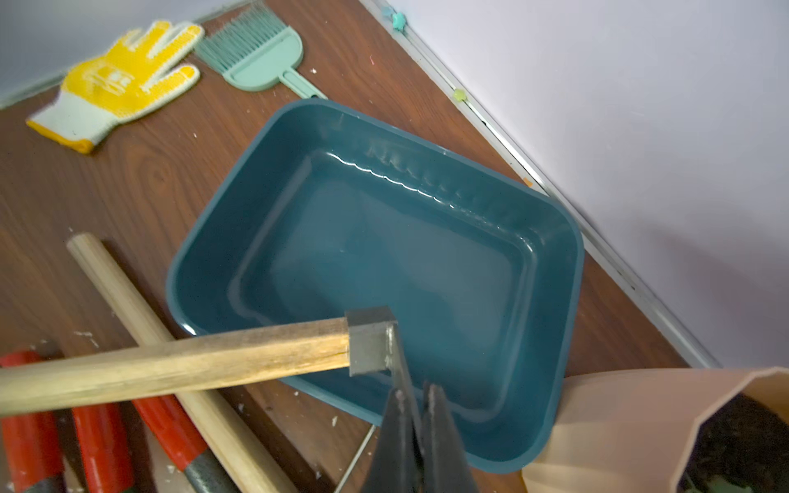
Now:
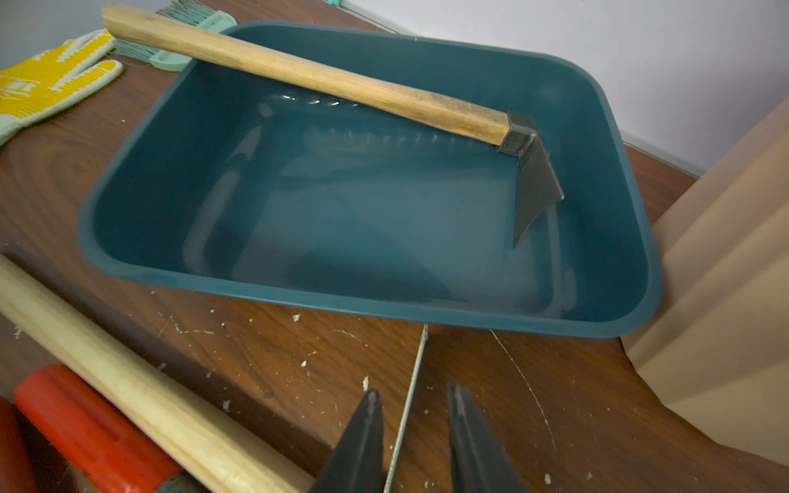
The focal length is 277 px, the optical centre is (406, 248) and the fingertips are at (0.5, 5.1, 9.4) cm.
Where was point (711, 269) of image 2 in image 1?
[573, 466]
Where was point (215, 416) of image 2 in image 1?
[233, 419]
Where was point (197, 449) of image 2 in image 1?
[220, 442]
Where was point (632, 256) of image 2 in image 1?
[538, 412]
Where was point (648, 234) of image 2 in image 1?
[553, 404]
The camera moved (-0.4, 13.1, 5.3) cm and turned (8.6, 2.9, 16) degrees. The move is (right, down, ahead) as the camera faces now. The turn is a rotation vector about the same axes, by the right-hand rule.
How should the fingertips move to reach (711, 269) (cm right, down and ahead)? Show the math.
In image 1: (573, 466)
Lens distortion: small, but non-square pixels can throw off triangulation
Depth ≈ 13.8 cm
Right of the camera = (x - centre x) * depth / focal length = (711 - 406) * 13.8 / 277 = 15.2 cm
Down from the camera = (y - centre y) * depth / focal length = (269 - 248) * 13.8 / 277 = 1.0 cm
From the fingertips = (right, down, depth) - fingertips = (15.2, 1.0, 13.8) - (0.5, 5.1, 9.4) = (14.7, -4.1, 4.4) cm
Would the fingertips close on that exact spot? no
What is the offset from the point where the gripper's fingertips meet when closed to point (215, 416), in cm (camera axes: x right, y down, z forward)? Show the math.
In image 1: (233, 419)
Lens distortion: small
Corrected for the turn = (233, 419) rotated by (-8.6, -2.9, -16) degrees = (258, 542)
Shift in y = 542 - 416 = 126 px
Pixels from centre = 542 - 248 = 294 px
Depth = (focal length * move down - pixels from centre * move ahead) / shift = (277 * 13.1 - 294 * 5.3) / 126 = (3628.7 - 1558.2) / 126 = 2070.5 / 126 = 16.4 cm
Right of the camera ≈ -11.4 cm
Down from the camera ≈ 9.3 cm
From the fingertips = (right, down, depth) - fingertips = (-11.4, 9.3, 16.4) - (0.5, 5.1, 9.4) = (-11.9, 4.2, 7.0) cm
Would the fingertips close on that exact spot? no
